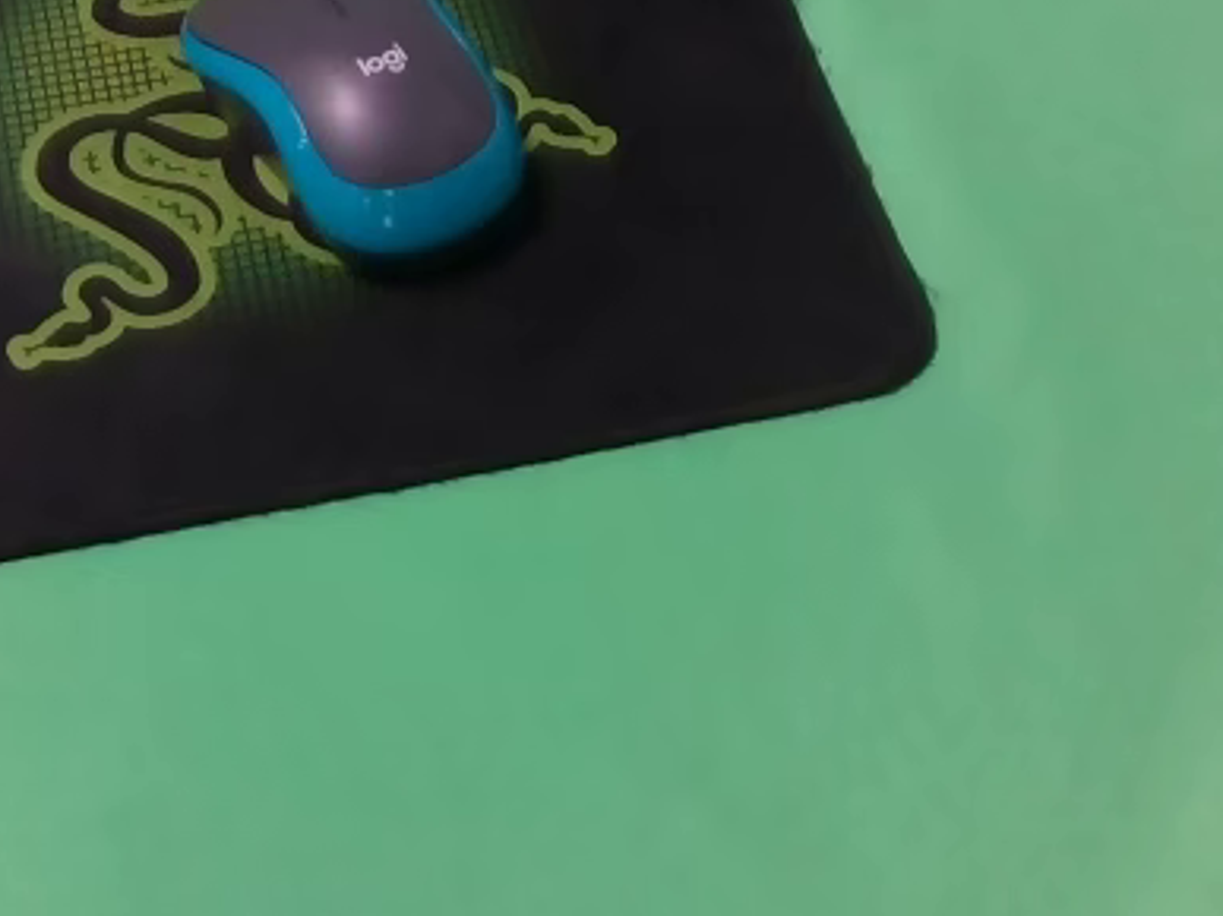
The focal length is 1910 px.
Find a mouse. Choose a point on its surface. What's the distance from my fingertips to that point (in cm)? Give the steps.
Where the fingertips would meet: pixel (453, 907), depth ≈ 12.4 cm
Mouse: pixel (387, 112), depth ≈ 41.7 cm
Ahead = object depth - fingertip depth = 41.7 - 12.4 = 29.3 cm
Right of the fingertips ≈ -0.6 cm
Down from the fingertips ≈ -10.2 cm
Distance = √(ahead² + right² + down²) = √(29.3² + (-0.6)² + (-10.2)²) = 31.0 cm
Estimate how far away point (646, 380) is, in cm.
42.1
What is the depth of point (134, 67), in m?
0.47
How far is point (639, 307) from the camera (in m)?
0.43
